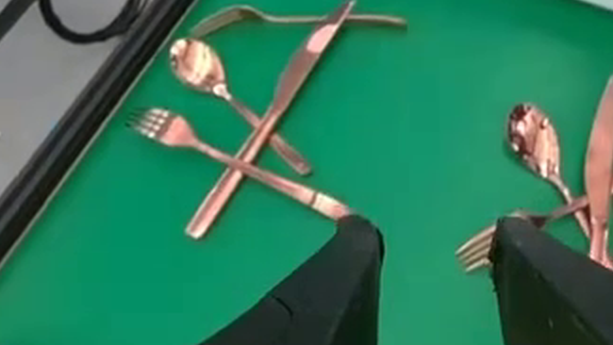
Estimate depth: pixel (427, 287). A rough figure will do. ~40 centimeters.
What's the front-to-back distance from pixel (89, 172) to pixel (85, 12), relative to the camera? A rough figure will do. ~122 centimeters.
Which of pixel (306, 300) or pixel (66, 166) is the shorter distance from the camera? Pixel (306, 300).
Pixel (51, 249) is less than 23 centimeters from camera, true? No.
